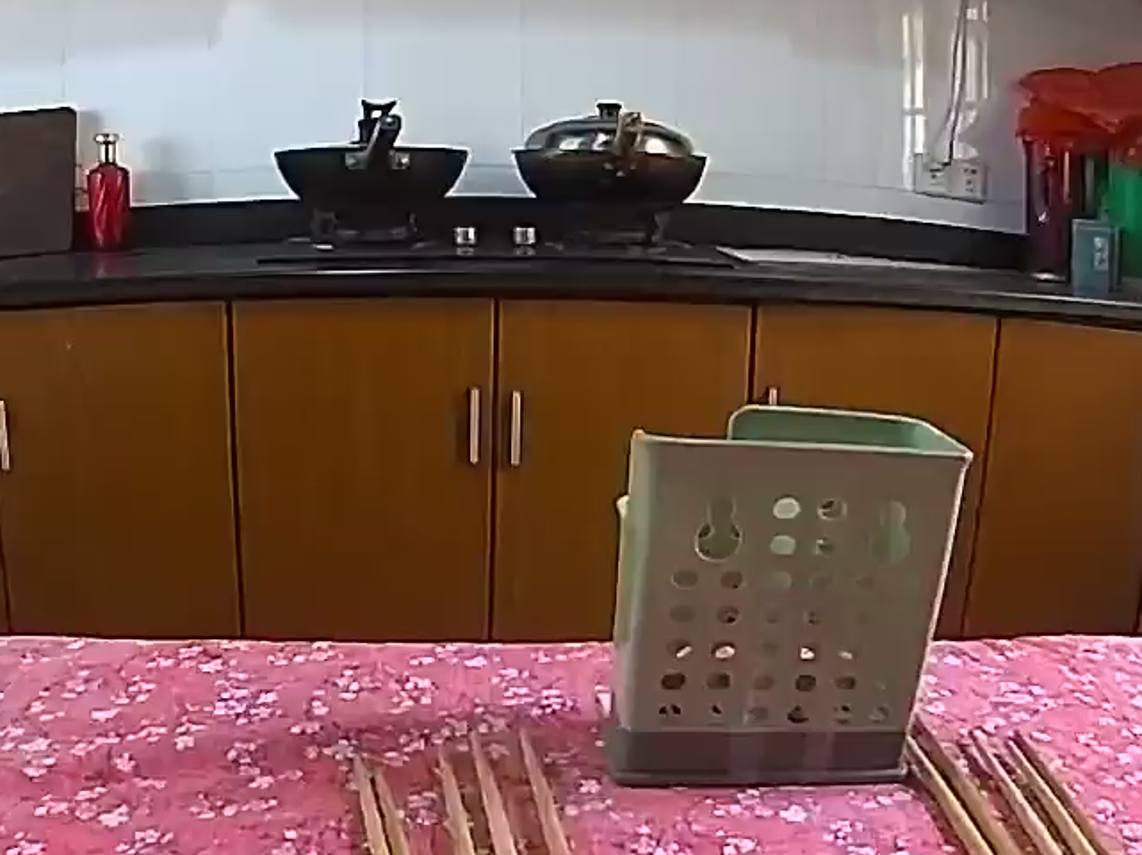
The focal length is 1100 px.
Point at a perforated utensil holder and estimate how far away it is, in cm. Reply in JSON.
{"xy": [788, 551], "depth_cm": 38.8}
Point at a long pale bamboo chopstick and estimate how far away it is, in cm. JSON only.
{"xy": [551, 825], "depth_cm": 38.6}
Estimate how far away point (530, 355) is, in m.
1.507
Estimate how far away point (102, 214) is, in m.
1.897
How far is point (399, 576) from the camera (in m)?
1.614
